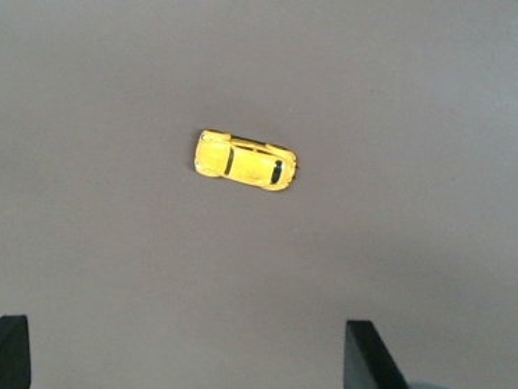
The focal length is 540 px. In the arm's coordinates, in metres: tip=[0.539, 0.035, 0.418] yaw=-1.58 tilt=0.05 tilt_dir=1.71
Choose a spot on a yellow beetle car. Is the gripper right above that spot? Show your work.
Yellow beetle car: at (249, 161)
Going straight down, the gripper lands at: (233, 145)
Gap right in the image ≈ 0.016 m
Gap up in the image ≈ -0.016 m
Image right, in the arm's axes = (cos(yaw), sin(yaw)) = (cos(-1.58), sin(-1.58)) = (-0.009, -1.000)
Image up, in the arm's axes = (-sin(yaw), cos(yaw)) = (1.000, -0.009)
Move = gap right · image right + gap up · image up = 0.016 · (-0.009, -1.000) + (-0.016) · (1.000, -0.009) = (-0.016, -0.016) m
Target = tip + move = (0.539, 0.035) + (-0.016, -0.016) = (0.523, 0.019) m
Length of the move = √((-0.016)² + (-0.016)²) = 0.023 m
Lined up (within 0.02 m)? 0.023 ≥ 0.02, so no
